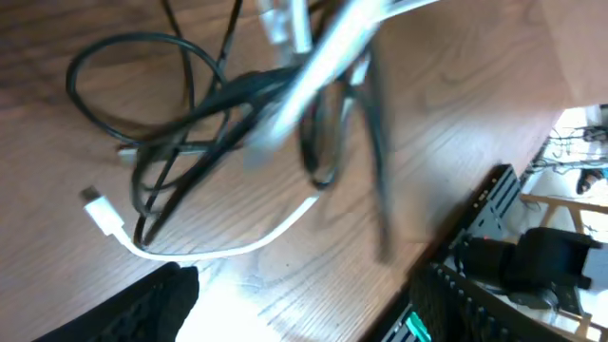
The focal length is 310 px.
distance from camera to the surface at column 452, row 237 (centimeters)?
45.3 cm.
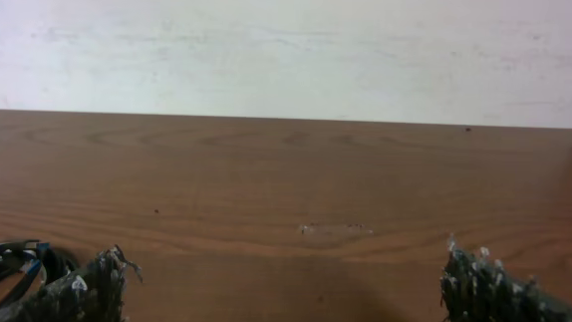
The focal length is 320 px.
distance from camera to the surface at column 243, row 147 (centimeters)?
52.0 cm.
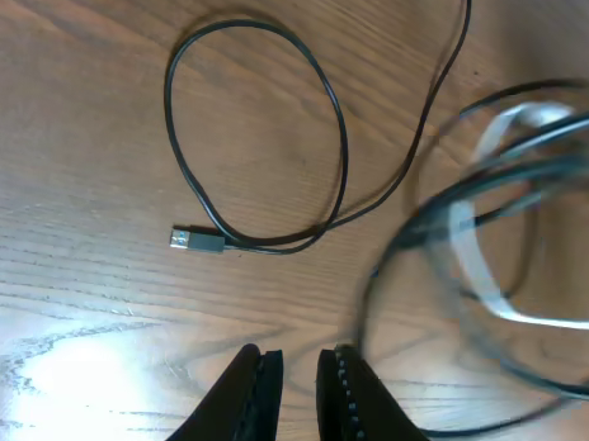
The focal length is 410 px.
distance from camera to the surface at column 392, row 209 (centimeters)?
39.8 cm.
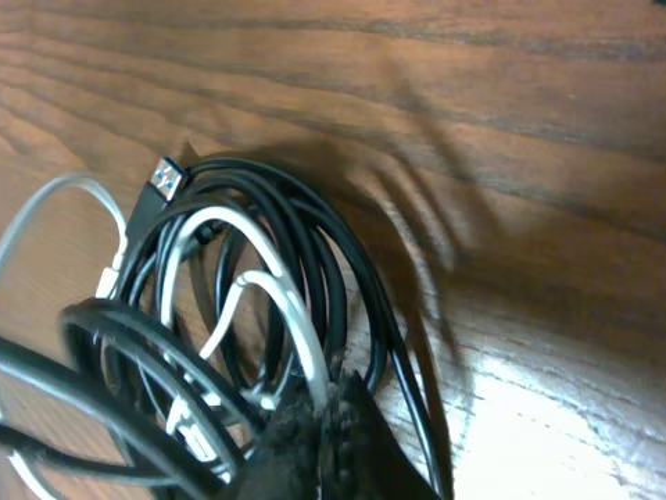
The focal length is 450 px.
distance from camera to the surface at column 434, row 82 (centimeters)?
11.8 cm.
